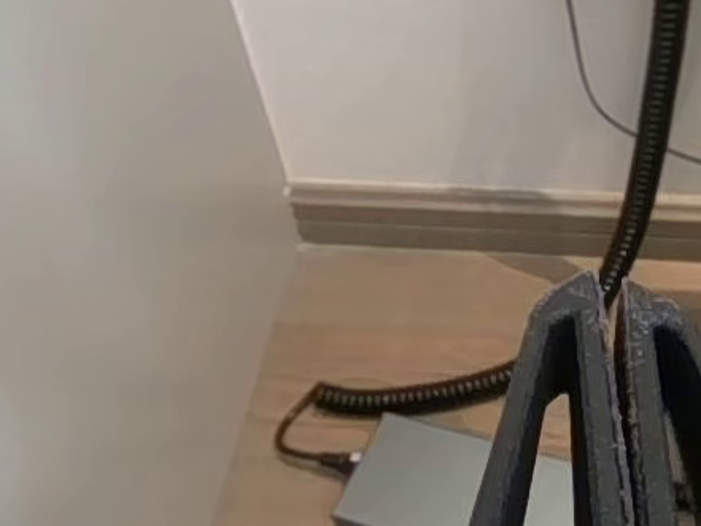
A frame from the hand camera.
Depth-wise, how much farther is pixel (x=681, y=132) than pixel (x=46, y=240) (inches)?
About 9.0 in.
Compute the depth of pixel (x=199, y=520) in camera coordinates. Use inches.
About 31.8 in.
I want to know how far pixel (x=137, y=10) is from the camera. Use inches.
About 27.4 in.
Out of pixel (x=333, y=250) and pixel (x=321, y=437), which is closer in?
Pixel (x=321, y=437).
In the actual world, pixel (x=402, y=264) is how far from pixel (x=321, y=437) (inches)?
About 7.9 in.
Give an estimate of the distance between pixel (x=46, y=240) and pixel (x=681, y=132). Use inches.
About 19.8 in.
